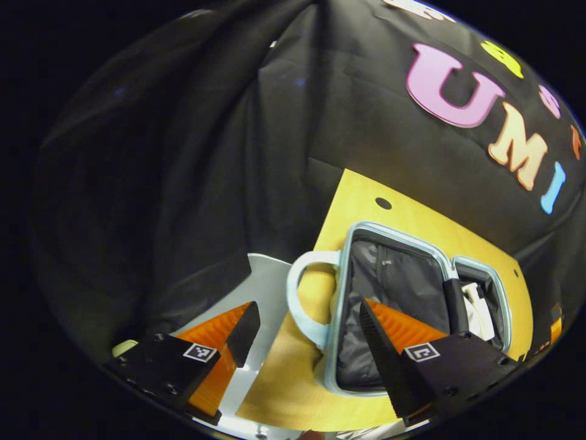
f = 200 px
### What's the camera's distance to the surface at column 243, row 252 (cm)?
88.1

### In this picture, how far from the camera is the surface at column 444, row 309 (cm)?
22.3

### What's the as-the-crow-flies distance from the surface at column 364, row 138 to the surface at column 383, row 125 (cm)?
8.1

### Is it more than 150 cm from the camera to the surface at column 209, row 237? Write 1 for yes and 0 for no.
0

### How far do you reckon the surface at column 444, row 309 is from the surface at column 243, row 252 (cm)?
81.6

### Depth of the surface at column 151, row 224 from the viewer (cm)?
46.3

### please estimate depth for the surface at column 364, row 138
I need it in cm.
54.4

